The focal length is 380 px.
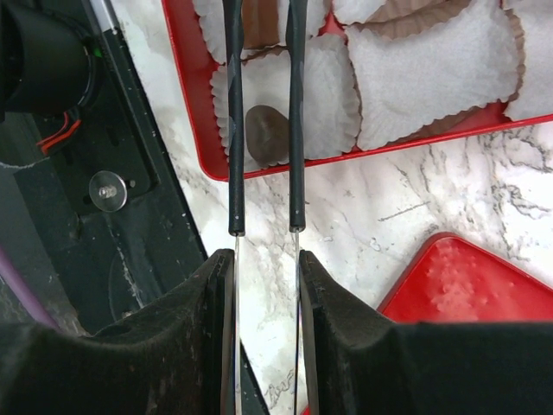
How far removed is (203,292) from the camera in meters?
0.096

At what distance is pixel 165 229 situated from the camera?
274mm

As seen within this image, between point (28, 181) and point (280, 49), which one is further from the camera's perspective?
point (28, 181)

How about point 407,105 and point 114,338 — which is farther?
point 407,105

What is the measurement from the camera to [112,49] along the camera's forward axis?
0.832 ft

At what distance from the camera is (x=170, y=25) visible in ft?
0.596

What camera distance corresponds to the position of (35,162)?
282 millimetres

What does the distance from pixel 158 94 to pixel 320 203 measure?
0.432 ft

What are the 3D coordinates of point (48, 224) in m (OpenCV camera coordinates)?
(-0.176, 0.013, 0.290)

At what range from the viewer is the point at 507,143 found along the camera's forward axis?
0.216m

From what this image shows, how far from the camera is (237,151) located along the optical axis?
5.39 inches

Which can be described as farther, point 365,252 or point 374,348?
point 365,252

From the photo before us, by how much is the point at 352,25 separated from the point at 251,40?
57mm

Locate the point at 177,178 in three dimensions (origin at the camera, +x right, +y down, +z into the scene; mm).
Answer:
(-70, -21, 268)

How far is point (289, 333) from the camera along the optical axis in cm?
26.9

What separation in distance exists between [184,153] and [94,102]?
0.072m

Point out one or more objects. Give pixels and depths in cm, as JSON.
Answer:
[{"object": "paper cup", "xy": [327, 104], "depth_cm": 22.7}, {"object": "black rail", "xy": [128, 225], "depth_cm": 27.7}]

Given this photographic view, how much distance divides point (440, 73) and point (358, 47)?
4.8cm
